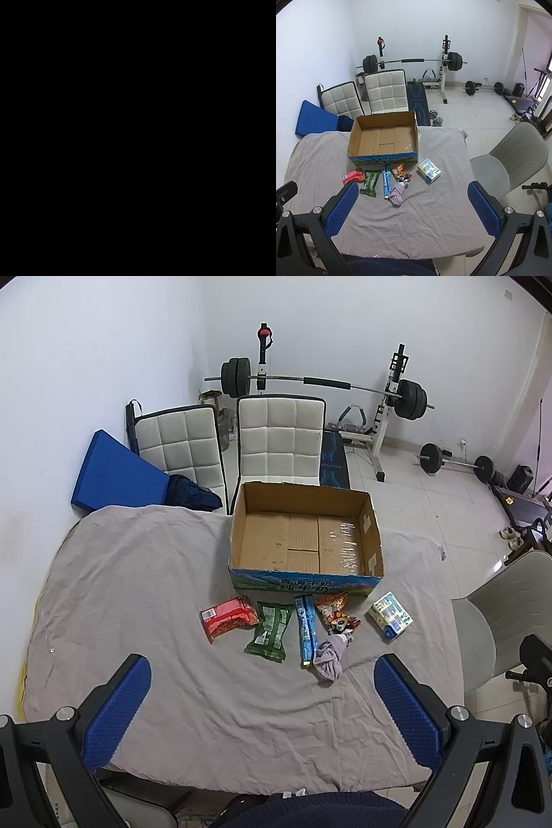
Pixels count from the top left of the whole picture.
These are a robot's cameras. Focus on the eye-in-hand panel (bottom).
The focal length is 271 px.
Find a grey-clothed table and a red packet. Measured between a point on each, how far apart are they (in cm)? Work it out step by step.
Grey-clothed table: at (126, 584), depth ≈ 62.3 cm
Red packet: at (229, 618), depth ≈ 57.8 cm
Offset in the image plane ≈ 27.8 cm
Depth offset = 62.3 − 57.8 = 4.5 cm
Distance = √(offset in the image plane² + depth offset²) = √(27.8² + 4.5²) = 28.2 cm
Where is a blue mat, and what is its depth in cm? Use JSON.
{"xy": [113, 475], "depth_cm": 81.6}
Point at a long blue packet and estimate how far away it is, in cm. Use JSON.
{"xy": [305, 631], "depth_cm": 57.2}
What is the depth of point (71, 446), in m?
0.638
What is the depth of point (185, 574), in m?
0.644
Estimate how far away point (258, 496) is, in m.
0.675
